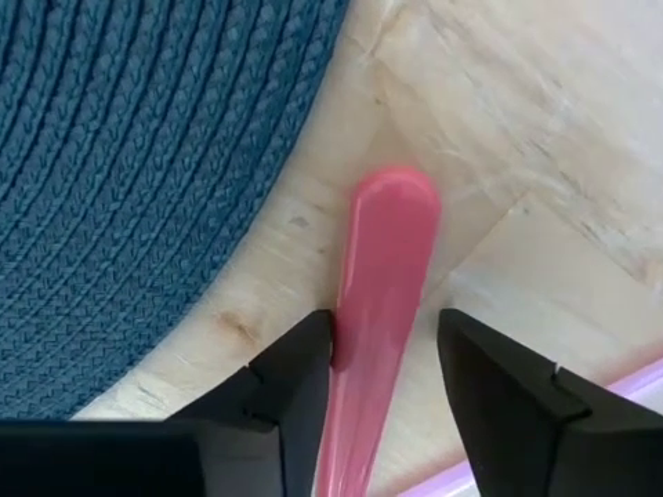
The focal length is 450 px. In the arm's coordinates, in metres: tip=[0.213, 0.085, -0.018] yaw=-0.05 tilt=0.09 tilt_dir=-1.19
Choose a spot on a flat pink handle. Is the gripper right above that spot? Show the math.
Flat pink handle: pixel (390, 235)
Where the gripper would land: (382, 327)
Offset right in the picture ≈ 0.000 m
Offset up in the picture ≈ 0.028 m
Picture right, in the arm's axes = (cos(yaw), sin(yaw)) = (cos(-0.05), sin(-0.05)) = (0.999, -0.050)
Picture up, in the arm's axes = (-sin(yaw), cos(yaw)) = (0.050, 0.999)
Move = offset right × picture right + offset up × picture up = 0.000 × (0.999, -0.050) + 0.028 × (0.050, 0.999) = (0.001, 0.028) m
New position = tip + move = (0.213, 0.085) + (0.001, 0.028) = (0.214, 0.113) m
Length of the move = √(0.001² + 0.028²) = 0.028 m
Lined up (within 0.02 m)? 0.028 ≥ 0.02, so no
